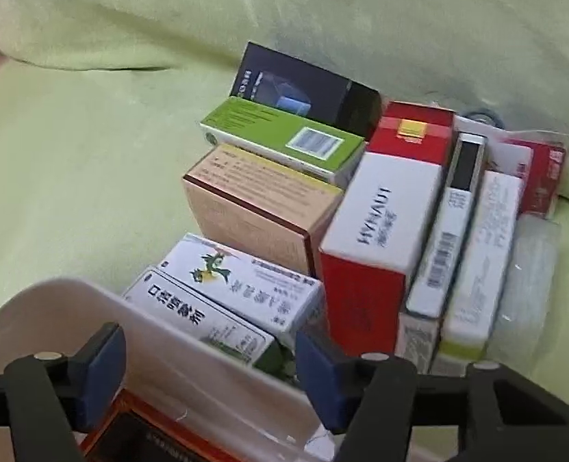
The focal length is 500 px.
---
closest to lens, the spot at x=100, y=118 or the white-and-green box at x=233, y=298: The white-and-green box at x=233, y=298
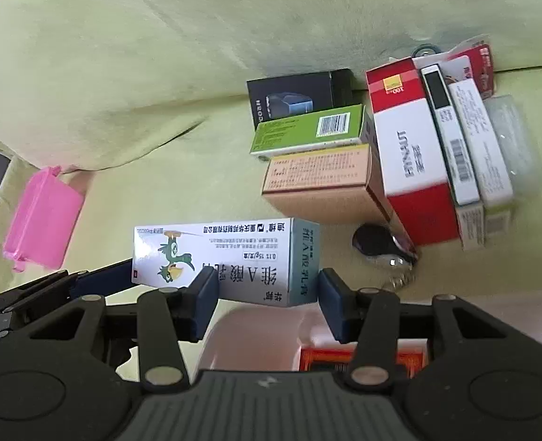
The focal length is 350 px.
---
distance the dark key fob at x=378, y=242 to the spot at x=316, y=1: 23.4 cm
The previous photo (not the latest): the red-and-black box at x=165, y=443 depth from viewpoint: 27.9 cm
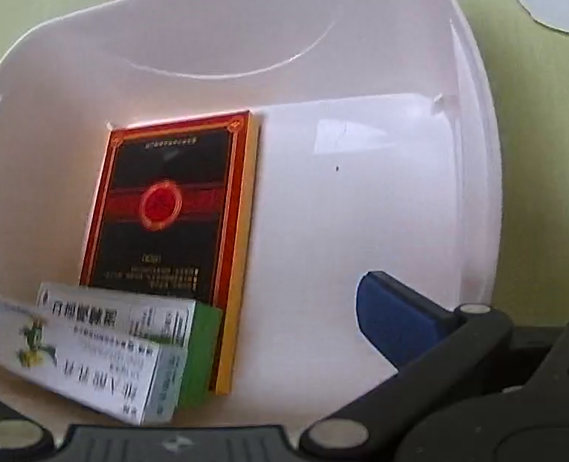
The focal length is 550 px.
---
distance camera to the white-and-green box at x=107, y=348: 25.8 cm
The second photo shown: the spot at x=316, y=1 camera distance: 28.8 cm
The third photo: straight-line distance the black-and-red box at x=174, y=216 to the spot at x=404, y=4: 18.3 cm
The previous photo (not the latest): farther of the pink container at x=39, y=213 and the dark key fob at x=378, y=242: The pink container
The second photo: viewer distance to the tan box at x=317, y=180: 30.4 cm
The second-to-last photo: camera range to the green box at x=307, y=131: 32.6 cm
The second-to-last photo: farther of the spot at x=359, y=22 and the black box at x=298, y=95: The black box at x=298, y=95
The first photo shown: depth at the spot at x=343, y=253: 24.6 cm
